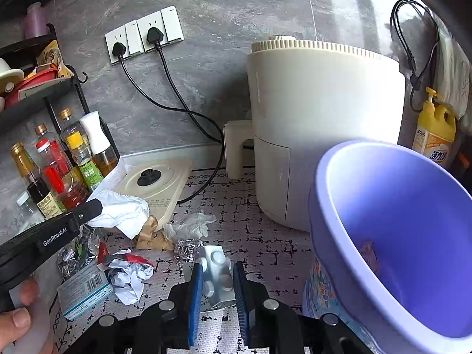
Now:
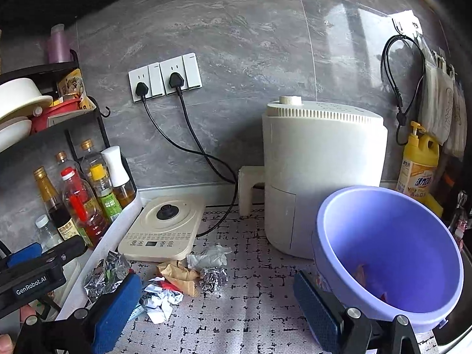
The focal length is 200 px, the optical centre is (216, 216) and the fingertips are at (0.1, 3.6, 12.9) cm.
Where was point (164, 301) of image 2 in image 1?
[133, 277]
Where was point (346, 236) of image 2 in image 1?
[354, 205]
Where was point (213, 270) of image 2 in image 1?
[188, 243]
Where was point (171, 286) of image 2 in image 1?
[139, 259]
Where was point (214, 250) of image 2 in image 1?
[194, 219]
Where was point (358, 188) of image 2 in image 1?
[369, 142]
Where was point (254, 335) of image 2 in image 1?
[234, 326]
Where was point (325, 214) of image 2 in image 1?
[328, 171]
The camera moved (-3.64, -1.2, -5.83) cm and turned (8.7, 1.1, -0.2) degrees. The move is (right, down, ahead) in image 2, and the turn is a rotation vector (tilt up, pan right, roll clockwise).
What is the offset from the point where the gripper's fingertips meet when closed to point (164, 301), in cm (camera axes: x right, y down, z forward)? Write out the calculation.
Match in image 1: (133, 277)
Lens distortion: too large to triangulate
Estimated depth ≈ 27.1 cm
Right of the camera ≈ -7.7 cm
Down from the camera ≈ 12.7 cm
From the fingertips = (right, down, depth) - fingertips = (-7.7, 12.7, 27.1) - (0.1, 3.6, 12.9) = (-7.8, 9.1, 14.2) cm
Between the fingers? no
